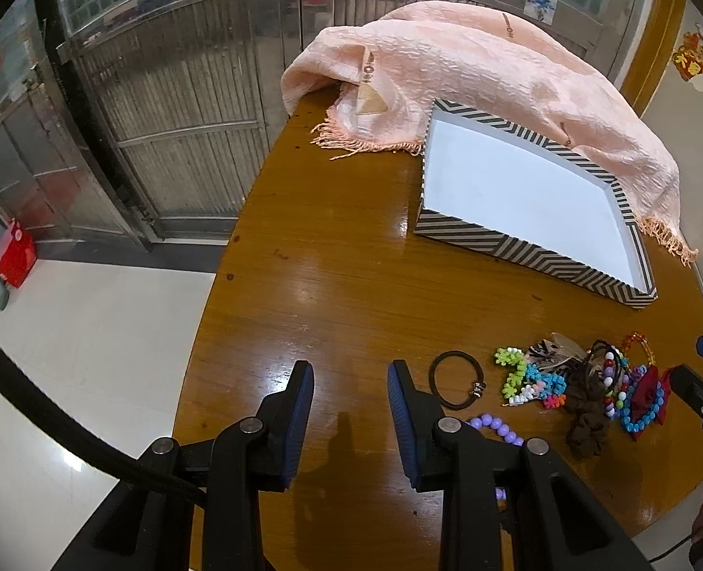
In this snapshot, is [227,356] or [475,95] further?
[475,95]

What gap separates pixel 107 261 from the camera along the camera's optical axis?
1.176m

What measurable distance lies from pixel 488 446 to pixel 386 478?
143 mm

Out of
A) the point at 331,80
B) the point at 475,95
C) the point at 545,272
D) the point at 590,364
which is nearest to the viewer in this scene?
the point at 590,364

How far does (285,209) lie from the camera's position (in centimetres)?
28.3

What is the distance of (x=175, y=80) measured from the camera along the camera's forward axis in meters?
0.586

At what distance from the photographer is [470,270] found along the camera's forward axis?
0.843 ft

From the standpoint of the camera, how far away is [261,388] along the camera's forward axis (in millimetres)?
202

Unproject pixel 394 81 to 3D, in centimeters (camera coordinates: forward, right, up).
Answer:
(34.7, 6.0, 29.1)

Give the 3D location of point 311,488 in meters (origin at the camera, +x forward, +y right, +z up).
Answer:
(0.169, -0.028, -0.140)

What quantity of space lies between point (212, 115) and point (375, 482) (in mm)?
943

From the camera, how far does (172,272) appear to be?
1172 mm

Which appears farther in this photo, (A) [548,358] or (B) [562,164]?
(B) [562,164]

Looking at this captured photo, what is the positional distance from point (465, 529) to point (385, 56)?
0.453m

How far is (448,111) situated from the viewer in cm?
34.6

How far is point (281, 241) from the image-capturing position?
264 mm

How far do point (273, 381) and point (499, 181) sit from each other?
327 mm

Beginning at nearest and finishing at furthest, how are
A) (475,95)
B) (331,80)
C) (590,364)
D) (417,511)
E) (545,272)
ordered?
(417,511) < (590,364) < (545,272) < (475,95) < (331,80)

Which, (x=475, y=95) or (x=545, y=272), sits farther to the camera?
(x=475, y=95)

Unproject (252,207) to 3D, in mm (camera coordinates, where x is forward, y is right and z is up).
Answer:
(284, -101, 80)

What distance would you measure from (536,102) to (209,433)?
0.567 meters

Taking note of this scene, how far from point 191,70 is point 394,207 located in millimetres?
756

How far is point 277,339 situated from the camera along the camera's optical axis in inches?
8.69
